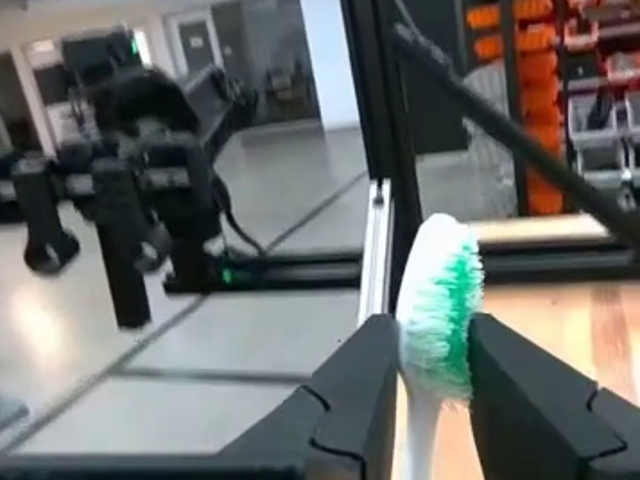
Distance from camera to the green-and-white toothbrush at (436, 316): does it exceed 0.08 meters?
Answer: yes
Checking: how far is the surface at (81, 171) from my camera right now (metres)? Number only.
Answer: 0.455
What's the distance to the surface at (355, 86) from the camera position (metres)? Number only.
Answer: 0.501
